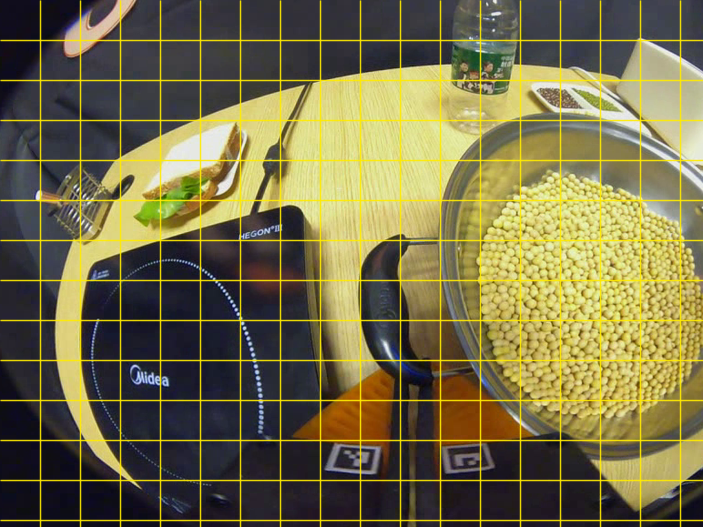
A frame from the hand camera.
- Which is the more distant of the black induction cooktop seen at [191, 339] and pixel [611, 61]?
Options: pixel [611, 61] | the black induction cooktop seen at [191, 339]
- pixel [611, 61]
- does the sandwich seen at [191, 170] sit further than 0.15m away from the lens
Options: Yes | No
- Yes
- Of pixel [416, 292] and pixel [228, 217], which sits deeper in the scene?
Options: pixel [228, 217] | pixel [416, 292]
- pixel [228, 217]
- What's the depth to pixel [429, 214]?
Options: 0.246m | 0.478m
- 0.246m
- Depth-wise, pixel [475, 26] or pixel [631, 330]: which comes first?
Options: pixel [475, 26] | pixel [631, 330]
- pixel [631, 330]
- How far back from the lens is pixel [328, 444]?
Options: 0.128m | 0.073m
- 0.073m
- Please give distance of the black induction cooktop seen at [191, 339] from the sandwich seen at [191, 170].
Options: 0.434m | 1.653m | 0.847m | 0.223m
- 0.223m
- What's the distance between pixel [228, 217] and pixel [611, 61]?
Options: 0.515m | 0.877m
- 0.877m
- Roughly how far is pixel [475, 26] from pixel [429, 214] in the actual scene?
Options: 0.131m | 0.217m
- 0.217m
